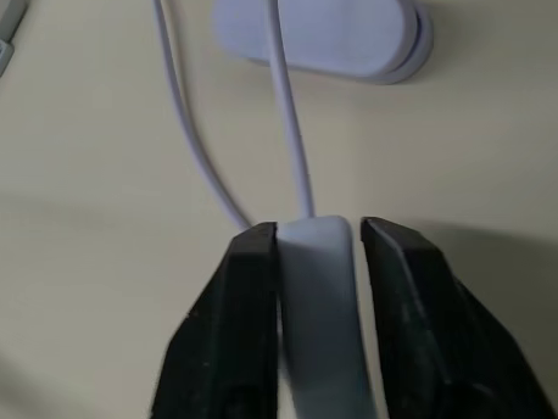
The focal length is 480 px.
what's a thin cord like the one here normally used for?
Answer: carrying power or data
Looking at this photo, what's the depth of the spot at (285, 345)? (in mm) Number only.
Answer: 82
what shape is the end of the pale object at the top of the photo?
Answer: rounded
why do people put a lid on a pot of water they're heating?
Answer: so it boils faster
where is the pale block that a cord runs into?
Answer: it's between the two black gripper fingers.
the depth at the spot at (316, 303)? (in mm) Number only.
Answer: 83
